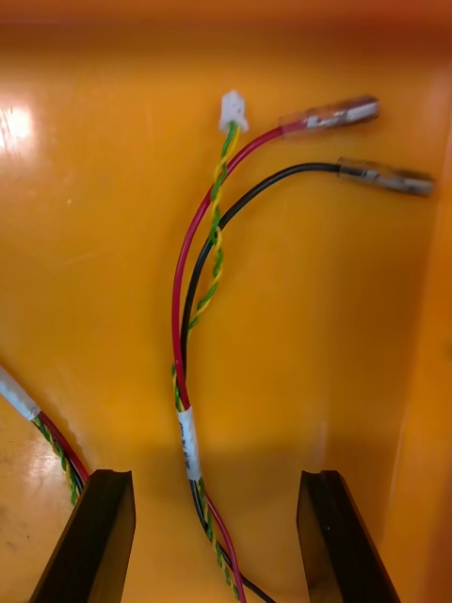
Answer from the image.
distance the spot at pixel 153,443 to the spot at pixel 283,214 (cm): 7.8
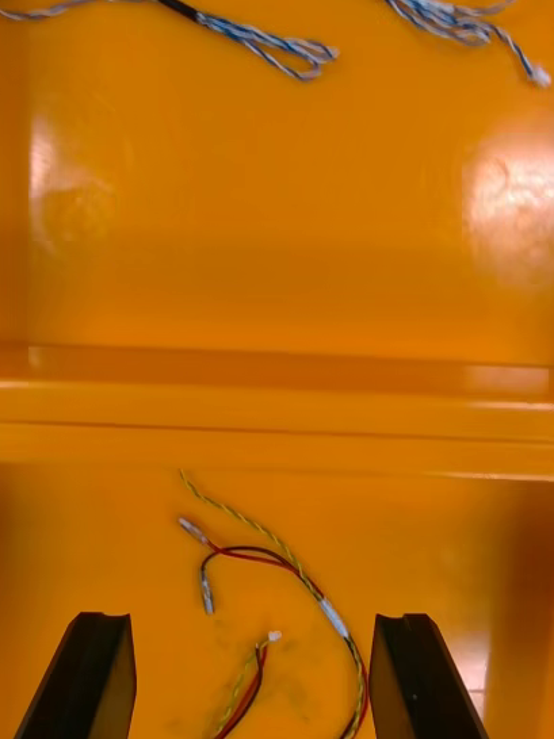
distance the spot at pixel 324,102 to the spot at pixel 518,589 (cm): 25.6
